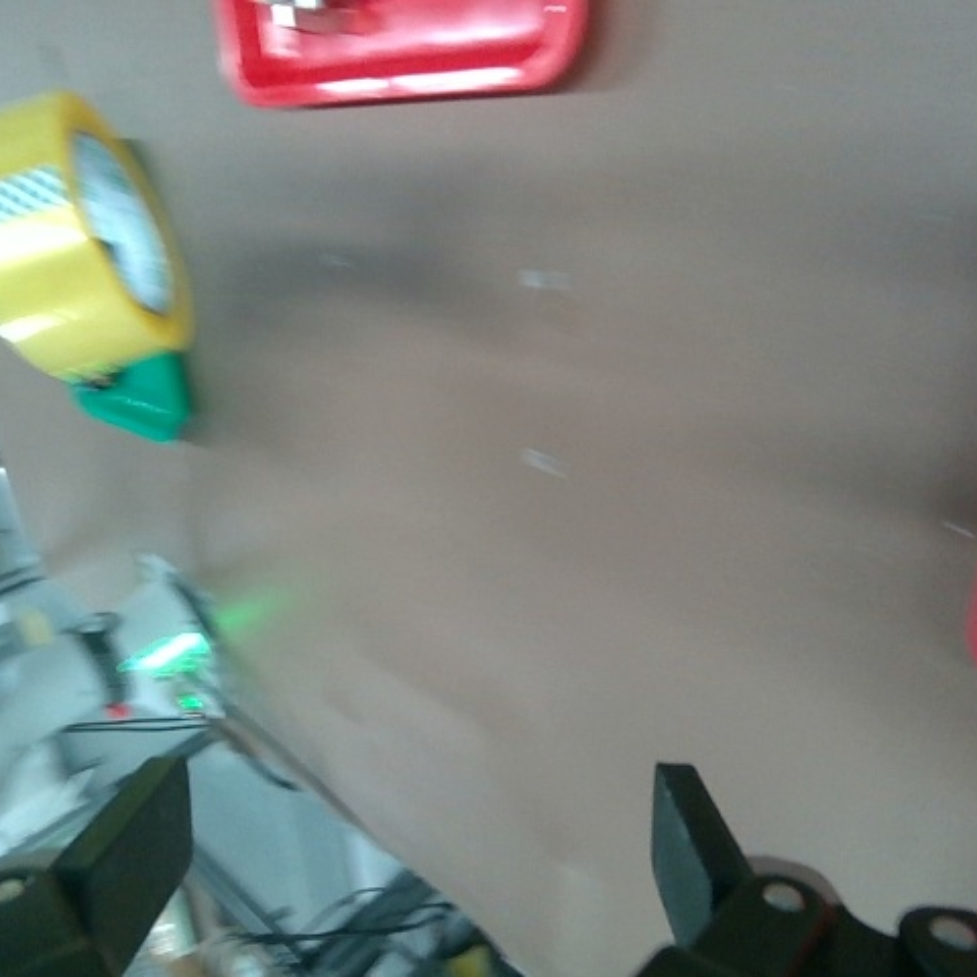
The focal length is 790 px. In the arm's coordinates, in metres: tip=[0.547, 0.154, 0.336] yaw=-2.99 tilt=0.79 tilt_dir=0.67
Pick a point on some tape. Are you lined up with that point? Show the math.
Tape: at (49, 222)
Where the gripper would land, going straight down: (899, 373)
Gap right in the image ≈ -0.230 m
Gap up in the image ≈ 0.086 m
Image right, in the arm's axes = (cos(yaw), sin(yaw)) = (cos(-2.99), sin(-2.99)) = (-0.989, -0.151)
Image up, in the arm's axes = (-sin(yaw), cos(yaw)) = (0.151, -0.989)
Move = gap right × image right + gap up × image up = -0.230 × (-0.989, -0.151) + 0.086 × (0.151, -0.989) = (0.240, -0.050) m
Goal = tip + move = (0.547, 0.154) + (0.240, -0.050) = (0.787, 0.104) m
Length of the move = √(0.240² + (-0.050)²) = 0.245 m
Lined up (within 0.02 m)? 0.245 ≥ 0.02, so no
